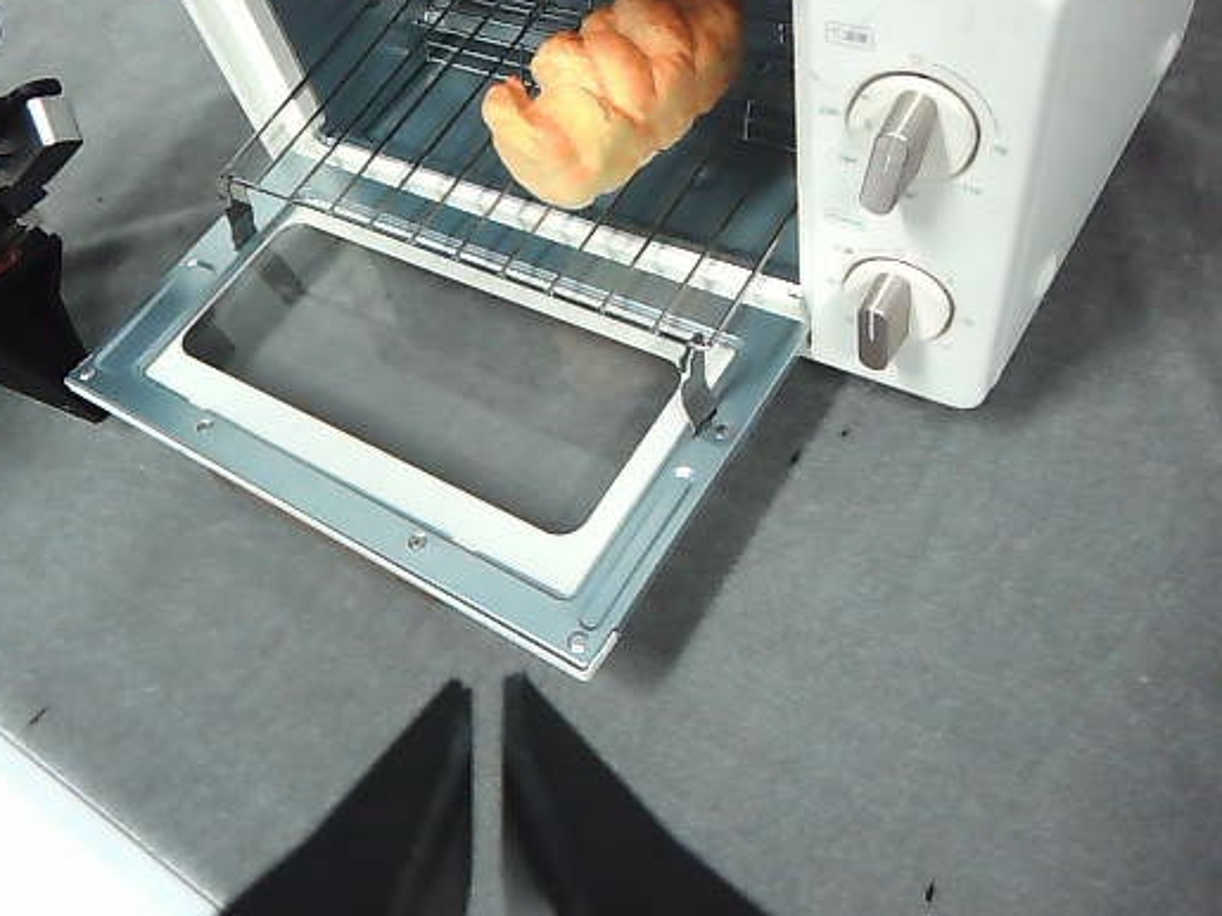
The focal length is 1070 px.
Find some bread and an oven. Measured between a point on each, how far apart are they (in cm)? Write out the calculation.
Bread: at (629, 79), depth ≈ 39.4 cm
Oven: at (497, 387), depth ≈ 49.2 cm
Gap across the image ≈ 11.7 cm
Depth gap = 49.2 - 39.4 = 9.8 cm
Straight-line distance = sqrt(gap across the image^2 + depth gap^2) = sqrt(11.7^2 + 9.8^2) = 15.3 cm
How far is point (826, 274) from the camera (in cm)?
37.2
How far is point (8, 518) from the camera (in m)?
0.526
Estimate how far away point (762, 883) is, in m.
0.351
